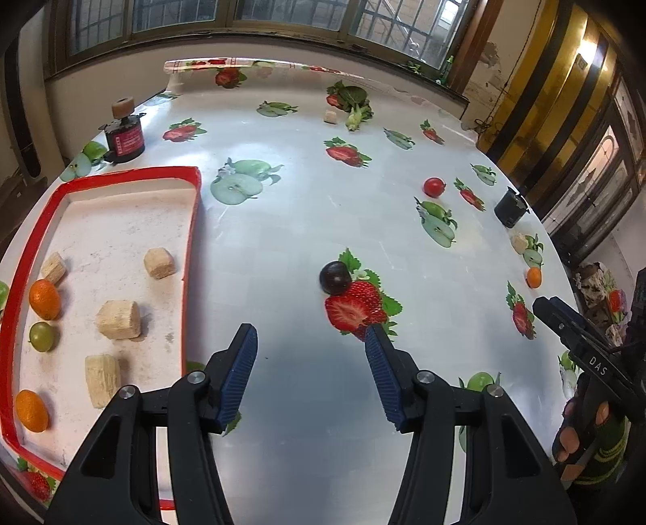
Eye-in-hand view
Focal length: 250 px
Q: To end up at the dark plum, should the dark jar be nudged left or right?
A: Right
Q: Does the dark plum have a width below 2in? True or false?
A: True
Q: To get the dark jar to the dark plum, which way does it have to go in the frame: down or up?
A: Down
